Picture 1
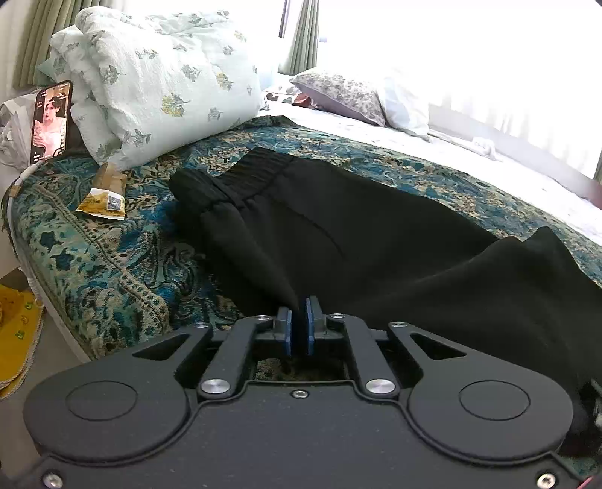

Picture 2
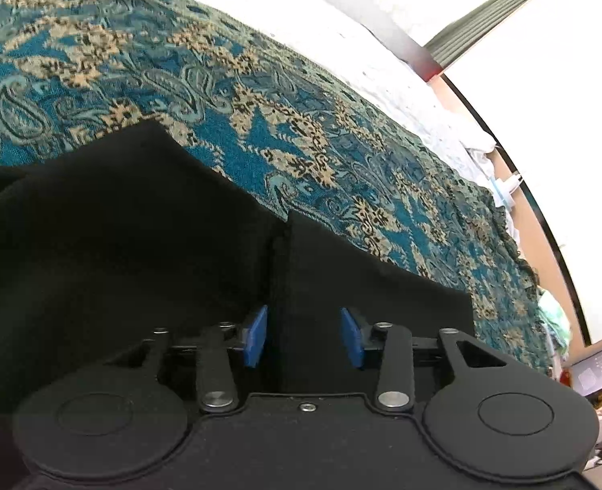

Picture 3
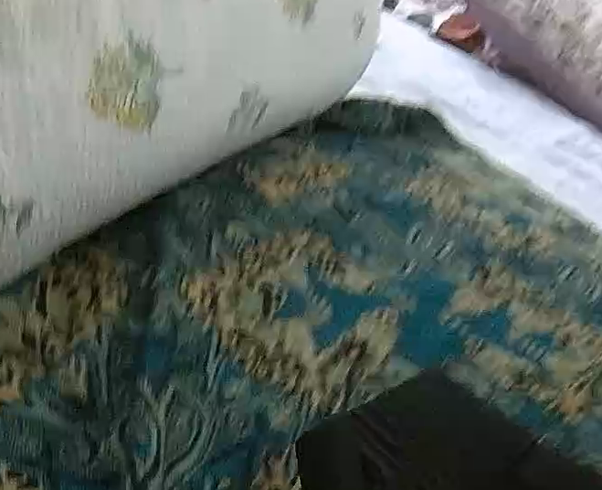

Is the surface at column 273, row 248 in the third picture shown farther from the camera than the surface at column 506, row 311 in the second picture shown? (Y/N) N
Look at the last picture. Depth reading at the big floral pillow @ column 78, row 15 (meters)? 0.260
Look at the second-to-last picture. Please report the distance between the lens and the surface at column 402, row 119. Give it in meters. 0.594
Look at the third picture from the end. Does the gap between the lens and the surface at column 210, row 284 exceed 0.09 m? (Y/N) Y
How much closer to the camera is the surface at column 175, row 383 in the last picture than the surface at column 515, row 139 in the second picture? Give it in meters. 0.736
